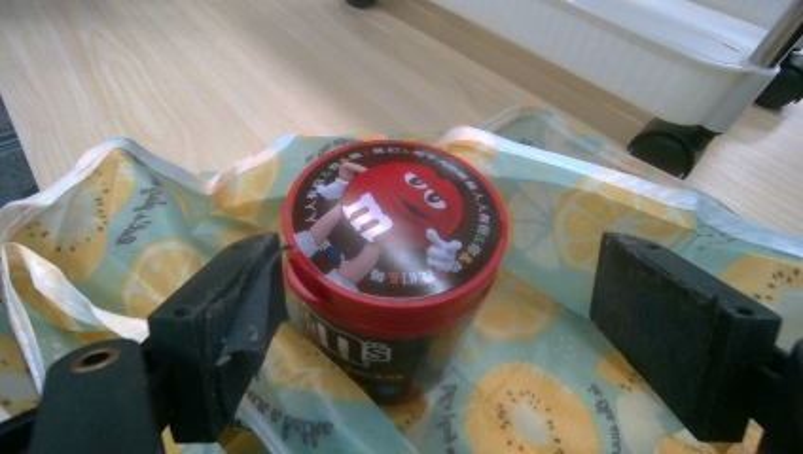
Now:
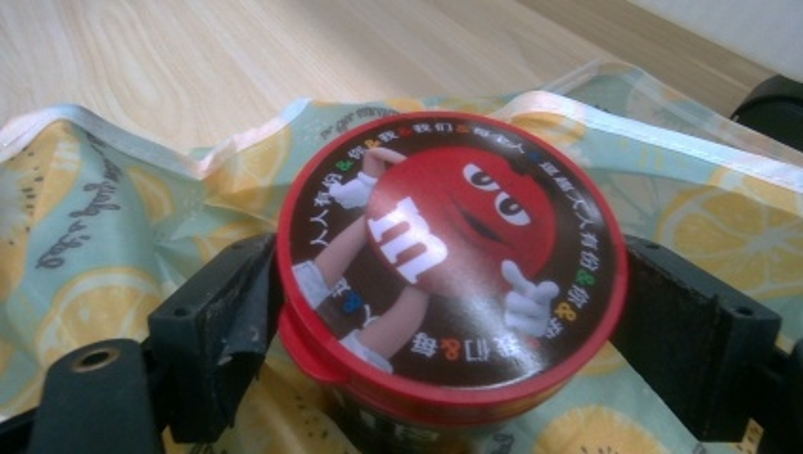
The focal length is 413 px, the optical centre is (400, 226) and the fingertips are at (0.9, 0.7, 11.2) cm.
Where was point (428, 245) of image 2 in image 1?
[381, 220]
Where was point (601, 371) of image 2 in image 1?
[524, 337]
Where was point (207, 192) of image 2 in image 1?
[213, 205]
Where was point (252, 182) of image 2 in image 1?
[250, 197]
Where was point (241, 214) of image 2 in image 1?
[241, 222]
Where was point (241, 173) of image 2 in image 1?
[240, 190]
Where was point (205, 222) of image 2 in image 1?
[214, 226]
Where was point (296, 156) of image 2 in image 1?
[286, 176]
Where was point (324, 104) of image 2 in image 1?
[307, 138]
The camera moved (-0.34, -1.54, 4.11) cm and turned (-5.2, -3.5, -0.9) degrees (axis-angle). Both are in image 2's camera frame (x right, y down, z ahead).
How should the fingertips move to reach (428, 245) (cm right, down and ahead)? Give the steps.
Same point in image 1: (381, 220)
Lens distortion: small
With the camera's turn undone = (381, 220) rotated by (5.2, 3.5, 0.9) degrees = (407, 182)
Parallax in y = 182 - 245 = -63 px
Pixels from centre = 182 - 226 = -44 px
Depth = (focal length * move down - pixels from centre * move ahead) / parallax = (413 * (-1.54) - (-44) * 4.11) / (-63) = (-636.02 - (-180.84)) / (-63) = -455.18 / (-63) = 7.2 cm
Right of the camera = (x - centre x) * depth / focal length = (428 - 400) * 7.2 / 413 = 0.5 cm
Down from the camera = (y - centre y) * depth / focal length = (245 - 226) * 7.2 / 413 = 0.3 cm
Offset = (right, down, depth) - fingertips = (0.5, 0.3, 7.2) - (0.9, 0.7, 11.2) = (-0.4, -0.4, -4.0) cm
Would closing now pinch that exact spot? maybe
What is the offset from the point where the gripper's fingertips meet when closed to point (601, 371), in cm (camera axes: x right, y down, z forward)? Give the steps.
Same point in image 1: (524, 337)
Lens distortion: small
With the camera's turn undone = (524, 337) rotated by (5.2, 3.5, 0.9) degrees = (548, 302)
Parallax in y = 302 - 371 = -69 px
Pixels from centre = 302 - 226 = 76 px
Depth = (focal length * move down - pixels from centre * move ahead) / parallax = (413 * (-1.54) - 76 * 4.11) / (-69) = (-636.02 - 312.36) / (-69) = -948.38 / (-69) = 13.7 cm
Right of the camera = (x - centre x) * depth / focal length = (601 - 400) * 13.7 / 413 = 6.7 cm
Down from the camera = (y - centre y) * depth / focal length = (371 - 226) * 13.7 / 413 = 4.8 cm
Offset = (right, down, depth) - fingertips = (6.7, 4.8, 13.7) - (0.9, 0.7, 11.2) = (5.8, 4.1, 2.5) cm
Would closing now pinch that exact spot? no
